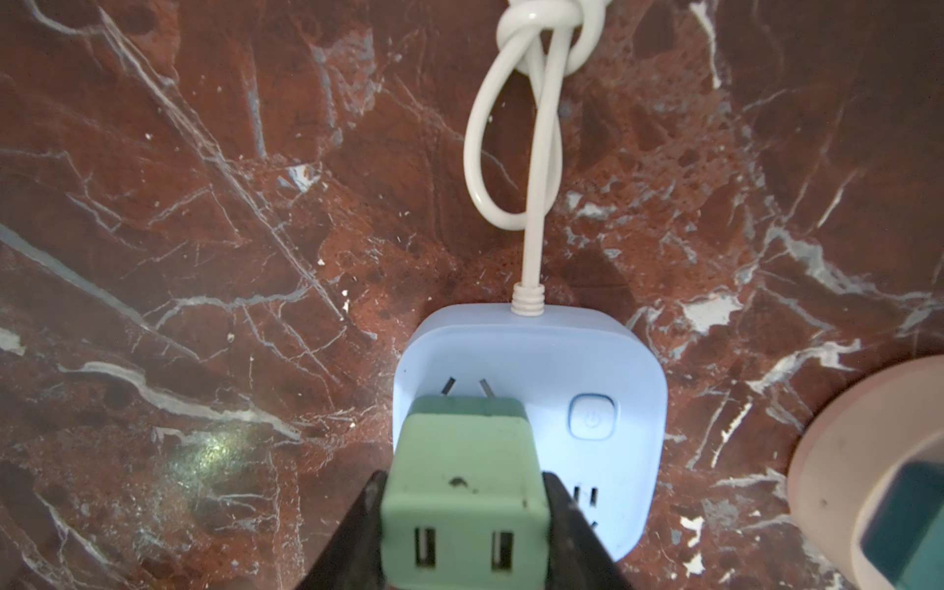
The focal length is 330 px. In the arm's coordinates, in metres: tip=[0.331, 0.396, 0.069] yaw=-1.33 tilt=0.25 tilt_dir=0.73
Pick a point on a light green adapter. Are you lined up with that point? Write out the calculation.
Light green adapter: at (463, 507)
Where the gripper would land: (456, 487)
Offset right in the picture ~ 0.004 m
Offset up in the picture ~ 0.009 m, ignoring height (the point only appears below the landing spot because of the viewpoint)
Picture right, in the arm's axes = (cos(yaw), sin(yaw)) = (cos(-1.33), sin(-1.33)) = (0.238, -0.971)
Picture up, in the arm's axes = (-sin(yaw), cos(yaw)) = (0.971, 0.238)
Move = offset right * picture right + offset up * picture up = 0.004 * (0.238, -0.971) + 0.009 * (0.971, 0.238) = (0.010, -0.002) m
Target = tip + move = (0.331, 0.396) + (0.010, -0.002) = (0.341, 0.394) m
Length of the move = sqrt(0.010**2 + (-0.002)**2) = 0.010 m
Lined up (within 0.02 m)? 0.010 < 0.02, so yes
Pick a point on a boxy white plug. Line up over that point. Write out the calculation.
Boxy white plug: at (565, 361)
Where the gripper would land: (456, 487)
Offset right in the picture ~ 0.035 m
Offset up in the picture ~ 0.023 m
Picture right, in the arm's axes = (cos(yaw), sin(yaw)) = (cos(-1.33), sin(-1.33)) = (0.238, -0.971)
Picture up, in the arm's axes = (-sin(yaw), cos(yaw)) = (0.971, 0.238)
Move = offset right * picture right + offset up * picture up = 0.035 * (0.238, -0.971) + 0.023 * (0.971, 0.238) = (0.031, -0.029) m
Target = tip + move = (0.331, 0.396) + (0.031, -0.029) = (0.362, 0.367) m
Length of the move = sqrt(0.031**2 + (-0.029)**2) = 0.042 m
Lined up before the move (within 0.02 m)? 0.042 >= 0.02, so no
